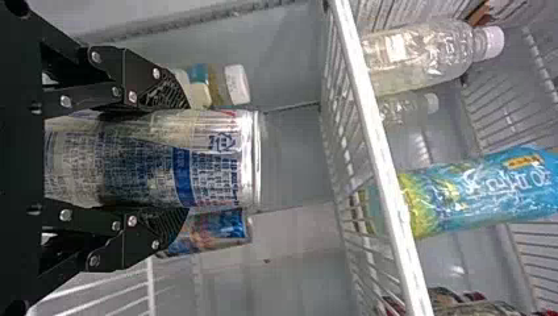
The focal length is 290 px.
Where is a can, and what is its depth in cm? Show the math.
Pixel: (173, 158)
Opposite edges: (152, 113), (152, 204)
Apparent size = 204 - 113 = 91 px
Actual size: about 4.6 cm
Depth = focal length * actual size / apparent size = 290 * 4.6 / 91 = 14.7 cm
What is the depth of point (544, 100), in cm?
38.2
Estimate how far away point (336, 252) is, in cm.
52.0
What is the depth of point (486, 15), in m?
0.365
